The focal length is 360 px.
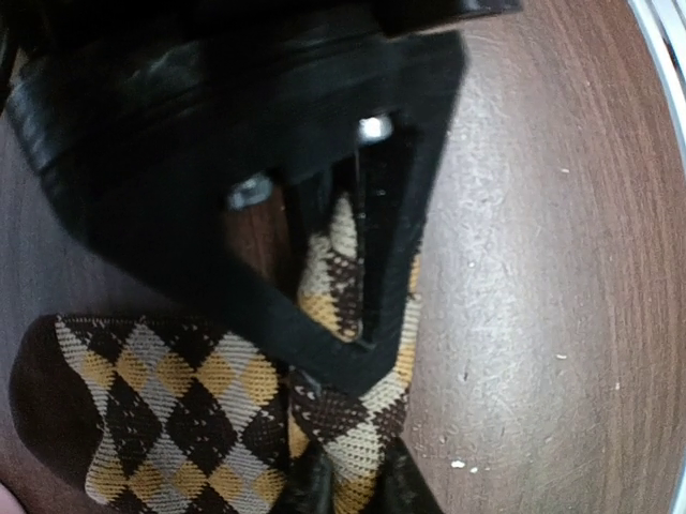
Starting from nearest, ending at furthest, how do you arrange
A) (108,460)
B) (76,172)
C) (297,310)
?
1. (76,172)
2. (297,310)
3. (108,460)

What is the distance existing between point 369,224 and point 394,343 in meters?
0.029

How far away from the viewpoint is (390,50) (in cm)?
4.7

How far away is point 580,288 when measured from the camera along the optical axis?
4.27 inches

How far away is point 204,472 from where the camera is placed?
0.316 ft

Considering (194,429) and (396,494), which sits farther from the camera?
(194,429)

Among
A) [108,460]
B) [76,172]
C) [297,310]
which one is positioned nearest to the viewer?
[76,172]

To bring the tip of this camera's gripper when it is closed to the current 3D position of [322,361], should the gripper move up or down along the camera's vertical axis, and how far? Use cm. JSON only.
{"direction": "up", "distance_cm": 3.4}

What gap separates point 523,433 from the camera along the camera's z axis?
0.108 metres

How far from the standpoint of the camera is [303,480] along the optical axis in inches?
2.76

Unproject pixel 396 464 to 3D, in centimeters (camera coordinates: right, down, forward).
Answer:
(1.0, 4.6, 7.6)

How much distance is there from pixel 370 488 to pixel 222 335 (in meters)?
0.059

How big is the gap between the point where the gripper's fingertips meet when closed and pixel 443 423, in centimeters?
3.2

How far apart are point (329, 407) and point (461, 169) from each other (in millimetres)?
80

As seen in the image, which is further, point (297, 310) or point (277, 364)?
point (277, 364)

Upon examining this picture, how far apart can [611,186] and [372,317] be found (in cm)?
10.5

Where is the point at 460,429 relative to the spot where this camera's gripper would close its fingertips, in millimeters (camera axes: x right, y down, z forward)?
(35, 1, 15)

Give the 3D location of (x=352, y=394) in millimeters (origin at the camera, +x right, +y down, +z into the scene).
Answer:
(0, 30, 81)

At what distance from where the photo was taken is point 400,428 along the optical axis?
0.279ft

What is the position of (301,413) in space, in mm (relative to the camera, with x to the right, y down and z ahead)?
(-12, 35, 82)

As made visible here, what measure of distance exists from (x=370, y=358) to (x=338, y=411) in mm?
15

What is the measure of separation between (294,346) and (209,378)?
1.91 inches

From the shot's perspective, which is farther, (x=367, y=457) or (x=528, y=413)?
(x=528, y=413)

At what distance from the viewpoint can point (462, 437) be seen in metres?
0.108

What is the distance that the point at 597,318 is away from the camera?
10.9 centimetres

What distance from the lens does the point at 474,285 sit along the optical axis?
0.108 m

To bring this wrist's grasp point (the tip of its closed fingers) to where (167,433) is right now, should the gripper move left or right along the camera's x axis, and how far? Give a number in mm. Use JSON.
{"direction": "left", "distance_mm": 60}
